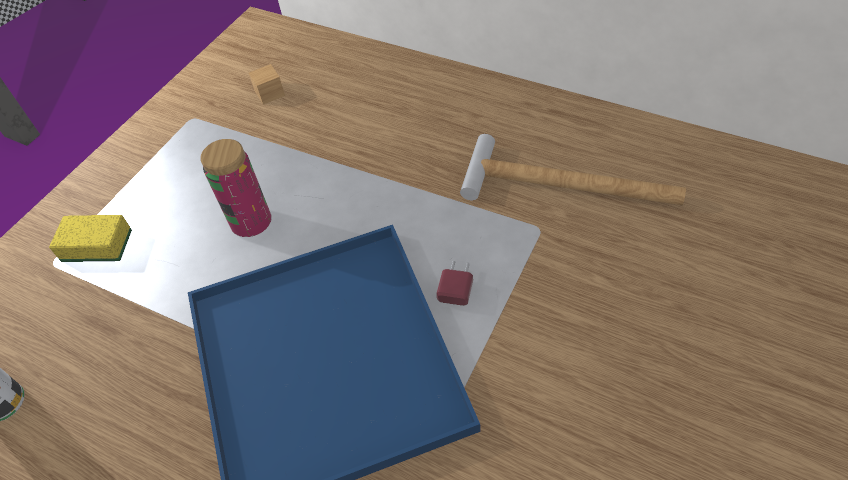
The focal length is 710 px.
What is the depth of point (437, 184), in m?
1.037
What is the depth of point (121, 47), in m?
2.834
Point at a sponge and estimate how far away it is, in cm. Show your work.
Pixel: (91, 238)
Opposite edges: (90, 215), (90, 261)
Size in pixels = 261 - 215 = 46 px
True size: about 6.6 cm
Distance = focal length * true size / size in pixels = 710 * 6.6 / 46 = 101.9 cm
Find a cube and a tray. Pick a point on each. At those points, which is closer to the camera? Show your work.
Cube: at (267, 84), depth: about 115.7 cm
Tray: at (326, 365), depth: about 86.4 cm
Comparison: 86.4 < 115.7
Answer: tray
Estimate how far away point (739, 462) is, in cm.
75.4
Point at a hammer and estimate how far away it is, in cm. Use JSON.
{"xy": [559, 178], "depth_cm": 99.5}
